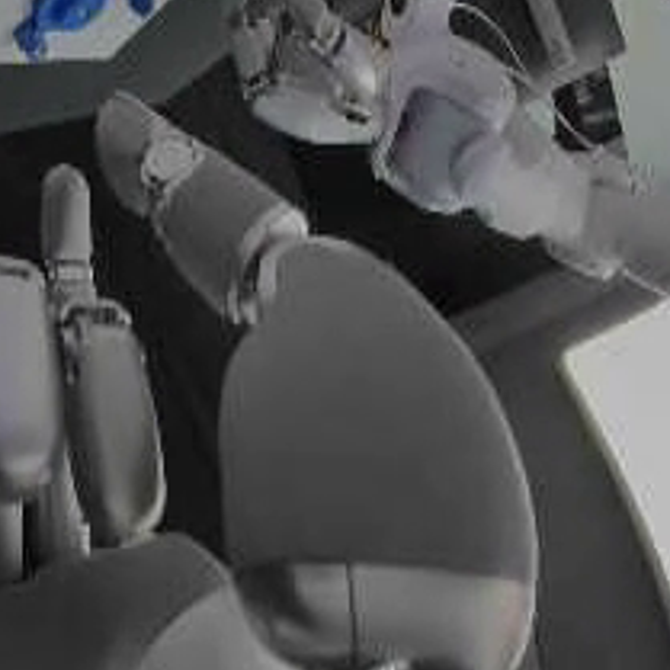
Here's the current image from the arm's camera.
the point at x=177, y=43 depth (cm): 49
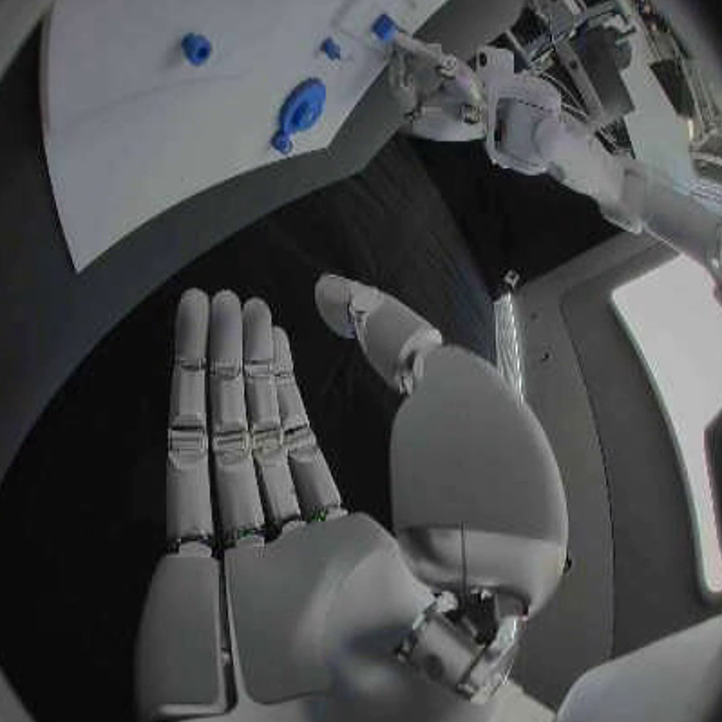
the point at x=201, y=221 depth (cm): 25
